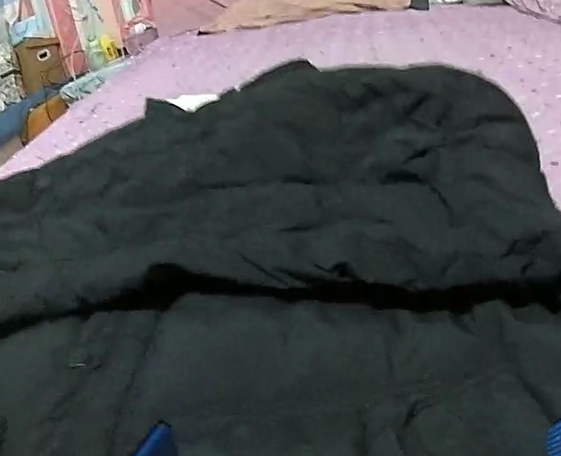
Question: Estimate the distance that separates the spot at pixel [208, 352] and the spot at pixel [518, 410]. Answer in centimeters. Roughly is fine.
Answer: 13 centimeters

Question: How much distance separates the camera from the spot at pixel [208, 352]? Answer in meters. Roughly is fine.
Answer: 0.20 meters

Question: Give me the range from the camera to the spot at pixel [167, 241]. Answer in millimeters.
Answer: 238 millimeters

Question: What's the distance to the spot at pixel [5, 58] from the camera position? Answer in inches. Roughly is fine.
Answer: 66 inches

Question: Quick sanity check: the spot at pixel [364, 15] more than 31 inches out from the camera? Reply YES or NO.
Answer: YES

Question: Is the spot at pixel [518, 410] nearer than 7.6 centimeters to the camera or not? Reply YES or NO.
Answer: NO

